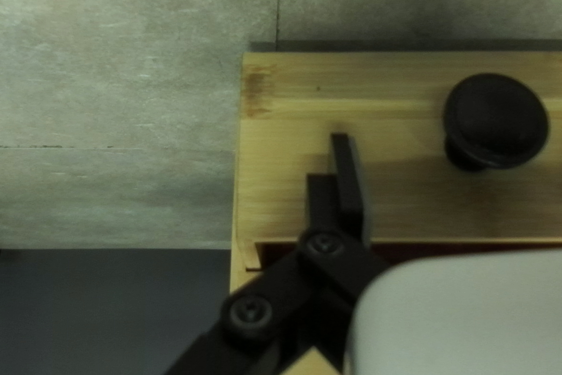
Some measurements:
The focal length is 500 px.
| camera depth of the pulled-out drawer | 0.176 m. |
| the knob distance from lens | 0.159 m. |
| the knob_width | 0.032 m. |
